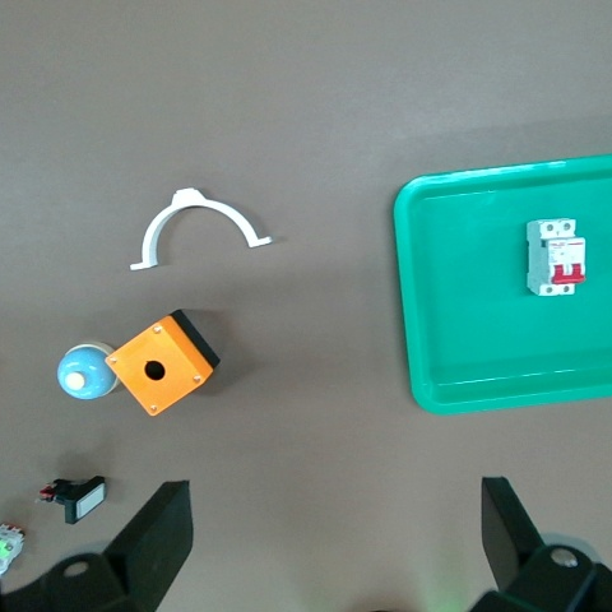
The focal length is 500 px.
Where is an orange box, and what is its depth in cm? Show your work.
Position in the image: (168, 360)
Endpoints: (141, 332), (187, 393)
Size in pixels = √((187 − 141)² + (393 − 332)²) = 76 px
Physical size ≈ 7.7 cm
Distance from the camera = focal length × physical size ÷ size in pixels = 500 × 7.7 ÷ 76 = 50.7 cm
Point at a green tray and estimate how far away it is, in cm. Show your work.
Position in the image: (491, 344)
Endpoints: (549, 162), (576, 399)
Size in pixels = √((576 − 549)² + (399 − 162)²) = 239 px
Physical size ≈ 26.1 cm
Distance from the camera = focal length × physical size ÷ size in pixels = 500 × 26.1 ÷ 239 = 54.6 cm
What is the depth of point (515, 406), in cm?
55.8
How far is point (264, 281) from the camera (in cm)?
54.3
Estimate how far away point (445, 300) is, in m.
0.551
